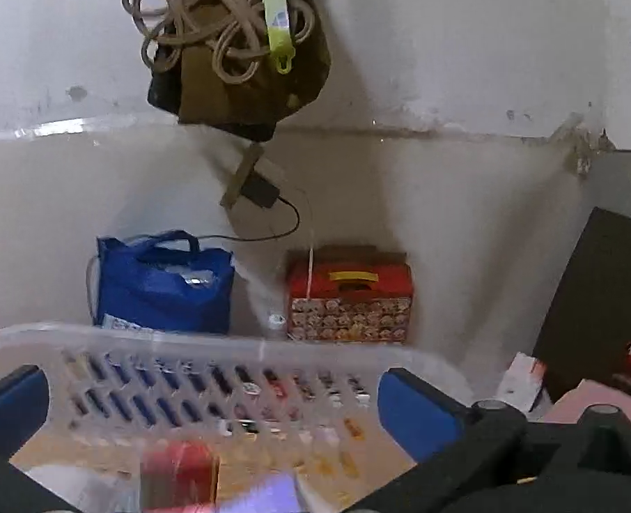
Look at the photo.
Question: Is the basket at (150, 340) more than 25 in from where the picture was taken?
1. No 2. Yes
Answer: 1

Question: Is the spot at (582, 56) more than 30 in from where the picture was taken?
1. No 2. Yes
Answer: 2

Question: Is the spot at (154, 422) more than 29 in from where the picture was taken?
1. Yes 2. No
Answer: 2

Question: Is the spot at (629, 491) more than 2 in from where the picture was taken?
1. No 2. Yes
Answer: 2

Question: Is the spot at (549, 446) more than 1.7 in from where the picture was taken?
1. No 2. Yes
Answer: 2

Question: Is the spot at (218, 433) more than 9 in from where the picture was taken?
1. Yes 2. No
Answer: 1

